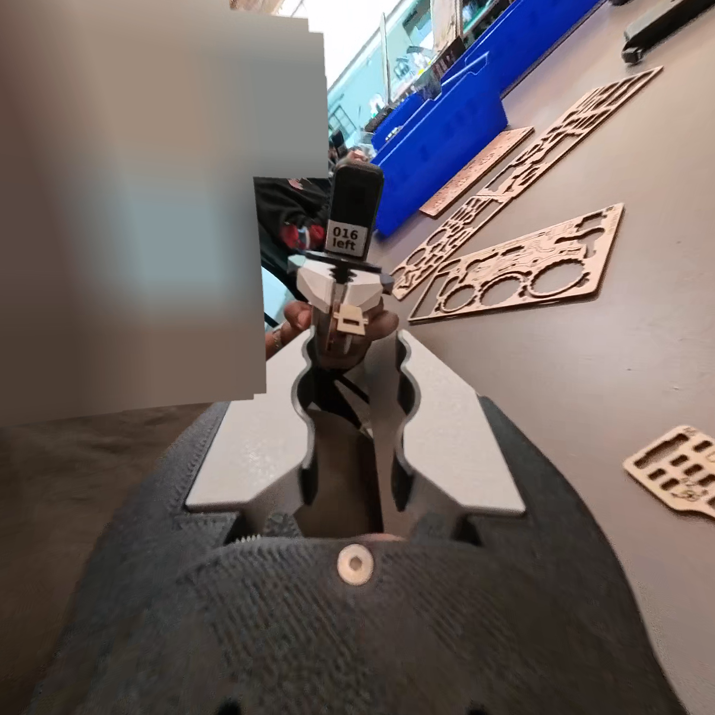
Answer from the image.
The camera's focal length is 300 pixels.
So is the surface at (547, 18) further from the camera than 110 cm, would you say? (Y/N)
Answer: N
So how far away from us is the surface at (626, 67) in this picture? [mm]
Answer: 344
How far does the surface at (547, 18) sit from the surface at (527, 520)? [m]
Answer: 0.957
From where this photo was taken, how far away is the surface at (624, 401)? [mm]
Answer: 140
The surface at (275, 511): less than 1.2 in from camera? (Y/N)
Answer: N
